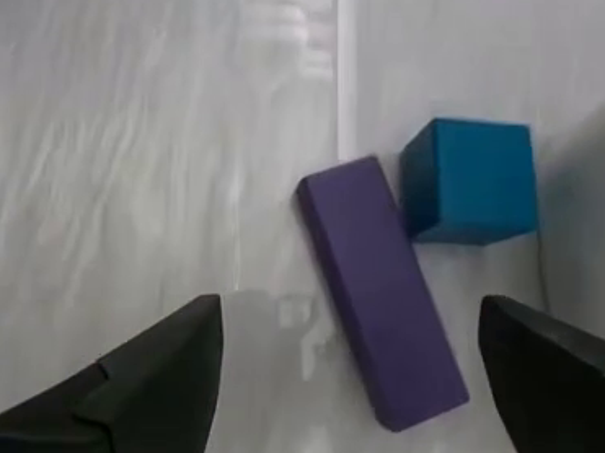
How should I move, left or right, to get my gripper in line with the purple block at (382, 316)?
right
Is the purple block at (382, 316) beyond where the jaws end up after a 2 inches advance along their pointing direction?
no
